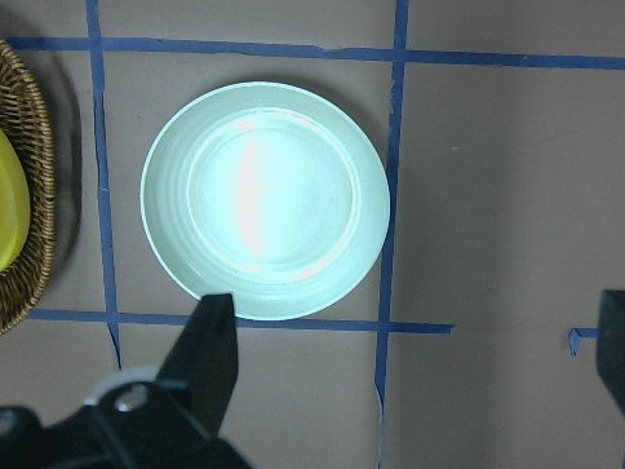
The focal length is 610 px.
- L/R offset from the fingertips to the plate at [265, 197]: 10.6cm left
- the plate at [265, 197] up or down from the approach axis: down
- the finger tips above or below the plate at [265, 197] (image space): below
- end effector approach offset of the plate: 32.9cm
